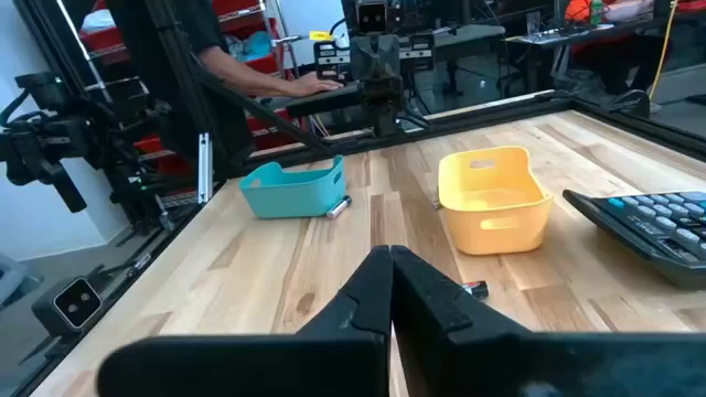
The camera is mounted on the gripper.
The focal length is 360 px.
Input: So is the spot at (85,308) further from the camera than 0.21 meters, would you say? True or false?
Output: true
